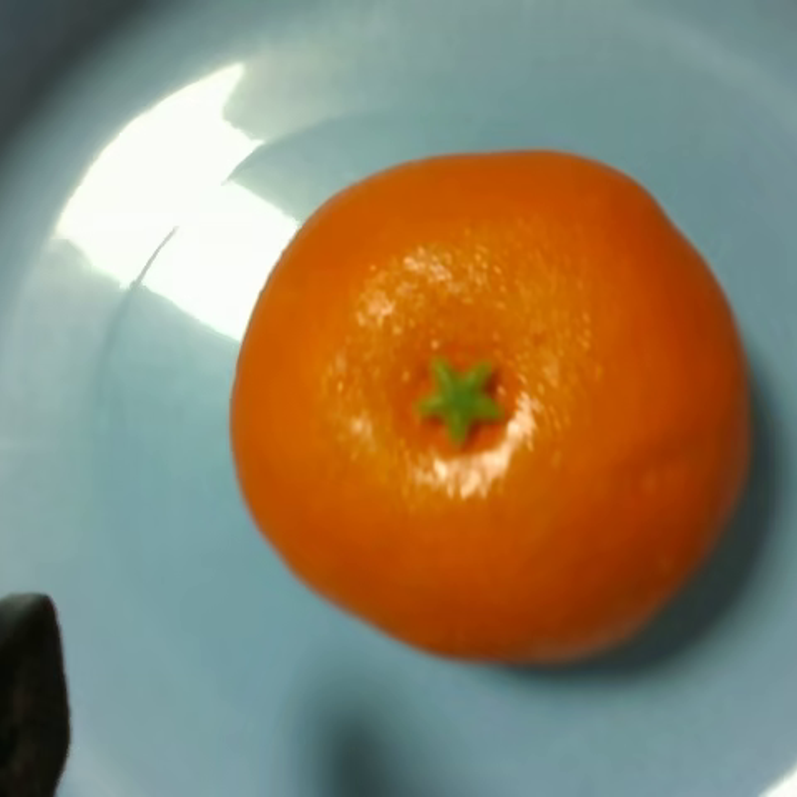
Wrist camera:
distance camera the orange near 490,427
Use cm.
Approximately 12.6 centimeters.
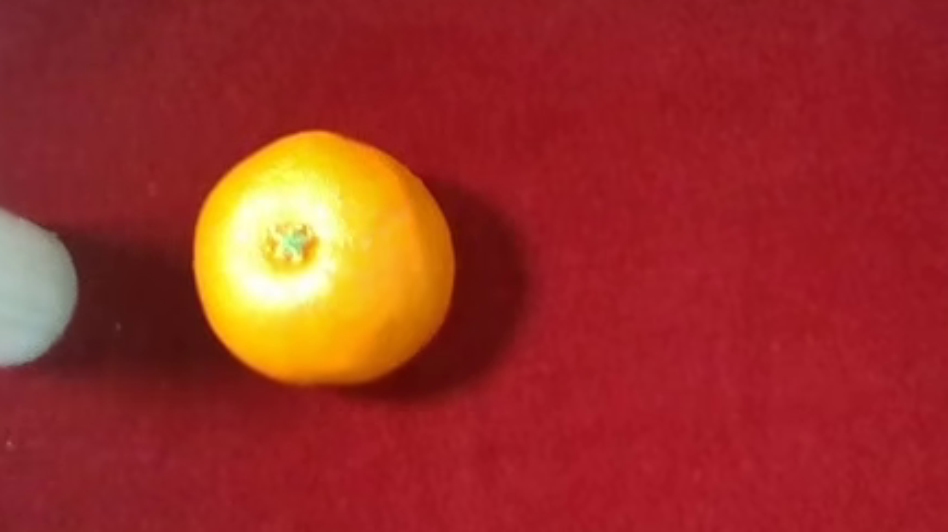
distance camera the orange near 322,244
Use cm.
Approximately 37.8 centimeters.
